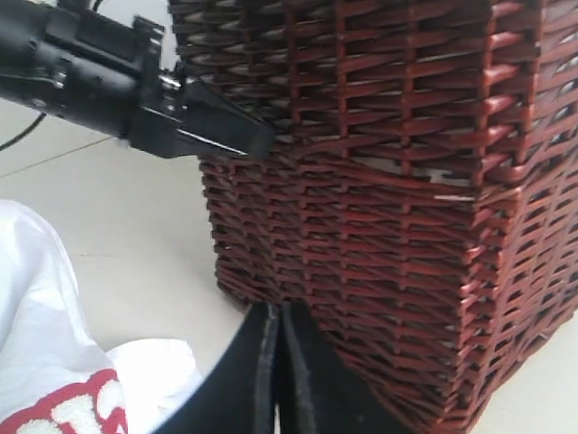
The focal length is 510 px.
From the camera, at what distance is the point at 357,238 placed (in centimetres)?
31.4

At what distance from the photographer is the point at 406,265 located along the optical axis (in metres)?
0.30

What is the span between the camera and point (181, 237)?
0.54m

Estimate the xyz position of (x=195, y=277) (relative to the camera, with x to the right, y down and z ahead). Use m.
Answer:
(-0.089, 0.058, 0.491)

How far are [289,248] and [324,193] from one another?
0.06 m

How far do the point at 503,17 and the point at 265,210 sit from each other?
0.634 feet

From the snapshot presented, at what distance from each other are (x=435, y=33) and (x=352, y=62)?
0.04 m

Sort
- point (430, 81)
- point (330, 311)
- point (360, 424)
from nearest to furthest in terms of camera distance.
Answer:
point (360, 424) < point (430, 81) < point (330, 311)

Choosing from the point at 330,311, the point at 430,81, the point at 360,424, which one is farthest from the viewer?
the point at 330,311

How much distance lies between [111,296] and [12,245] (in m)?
0.09

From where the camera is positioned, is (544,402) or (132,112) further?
(544,402)

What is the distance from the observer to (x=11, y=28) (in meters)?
0.23

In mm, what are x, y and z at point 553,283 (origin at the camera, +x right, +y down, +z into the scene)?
(174, 44, 348)

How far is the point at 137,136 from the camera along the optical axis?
0.886ft

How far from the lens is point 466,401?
0.33 meters

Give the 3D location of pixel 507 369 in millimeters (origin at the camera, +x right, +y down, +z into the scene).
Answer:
(152, 106, 369)

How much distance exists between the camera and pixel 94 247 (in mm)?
521

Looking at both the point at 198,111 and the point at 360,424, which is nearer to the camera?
the point at 360,424

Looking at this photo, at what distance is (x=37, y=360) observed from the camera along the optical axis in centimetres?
31.8

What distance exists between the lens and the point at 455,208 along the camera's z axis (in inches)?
10.26

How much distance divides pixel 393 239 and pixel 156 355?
7.64 inches

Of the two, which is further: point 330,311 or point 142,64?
point 330,311

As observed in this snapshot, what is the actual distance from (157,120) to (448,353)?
21.1cm
